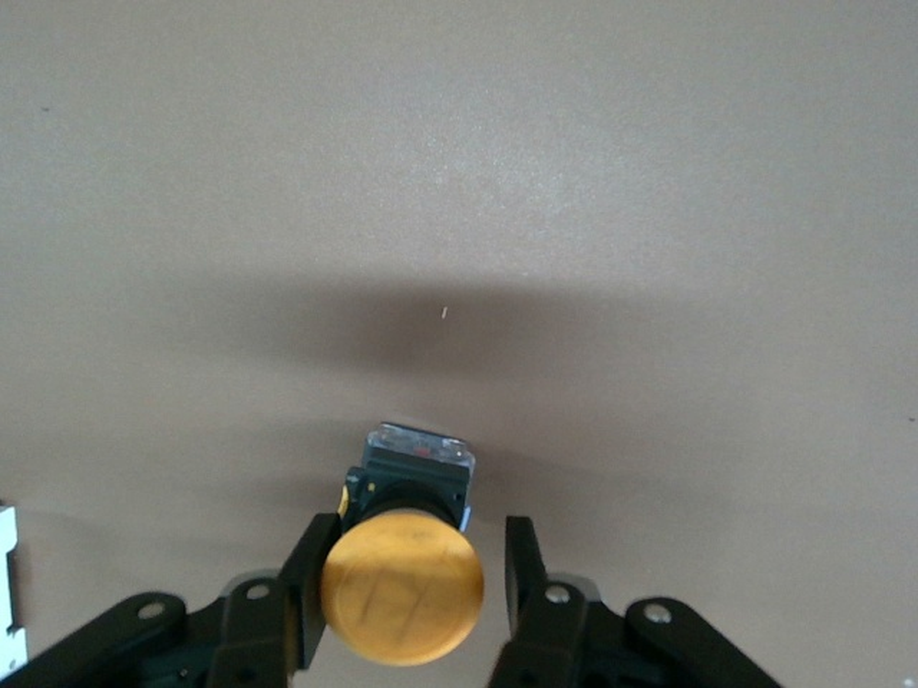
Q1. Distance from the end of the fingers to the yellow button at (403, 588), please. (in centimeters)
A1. approximately 3.8 cm

